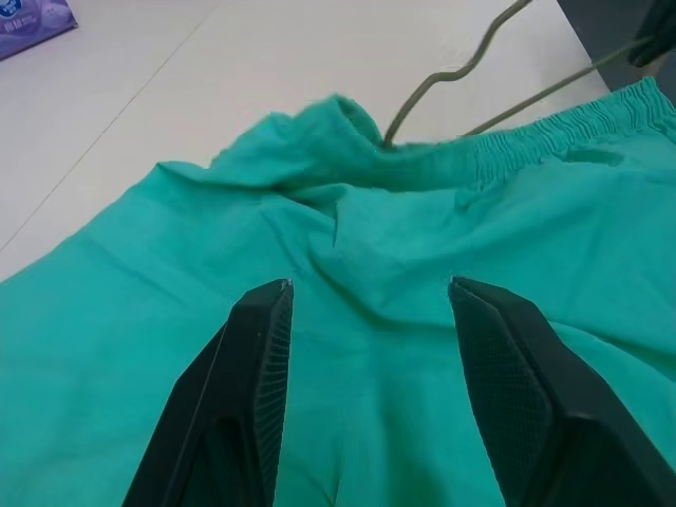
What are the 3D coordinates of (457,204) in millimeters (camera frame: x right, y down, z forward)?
(53, -23, 189)

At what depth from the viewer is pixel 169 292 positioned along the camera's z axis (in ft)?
0.658

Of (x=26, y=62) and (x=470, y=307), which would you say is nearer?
(x=470, y=307)

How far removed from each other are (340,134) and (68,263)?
0.153m

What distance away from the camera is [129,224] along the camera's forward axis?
216mm

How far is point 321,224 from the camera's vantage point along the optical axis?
0.197m

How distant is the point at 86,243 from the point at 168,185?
0.171 feet

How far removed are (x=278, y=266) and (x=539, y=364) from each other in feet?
0.487

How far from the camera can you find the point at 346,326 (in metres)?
0.173

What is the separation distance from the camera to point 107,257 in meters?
0.208

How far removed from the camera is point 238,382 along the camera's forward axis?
64 millimetres

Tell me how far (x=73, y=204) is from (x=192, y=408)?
250 mm

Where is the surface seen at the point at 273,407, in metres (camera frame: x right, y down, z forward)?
(-0.012, 0.027, 0.073)

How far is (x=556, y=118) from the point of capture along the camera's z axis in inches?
7.74

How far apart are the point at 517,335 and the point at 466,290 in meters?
0.022

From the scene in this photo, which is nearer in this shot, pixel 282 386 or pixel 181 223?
pixel 282 386

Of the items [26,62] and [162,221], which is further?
[26,62]

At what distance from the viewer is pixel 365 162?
199 mm

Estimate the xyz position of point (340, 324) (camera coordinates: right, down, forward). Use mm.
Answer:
(0, 29, 174)

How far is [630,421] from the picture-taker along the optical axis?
0.057m

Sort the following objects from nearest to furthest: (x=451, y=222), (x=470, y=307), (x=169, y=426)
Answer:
(x=169, y=426) → (x=470, y=307) → (x=451, y=222)

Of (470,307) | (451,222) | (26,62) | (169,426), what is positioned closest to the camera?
(169,426)
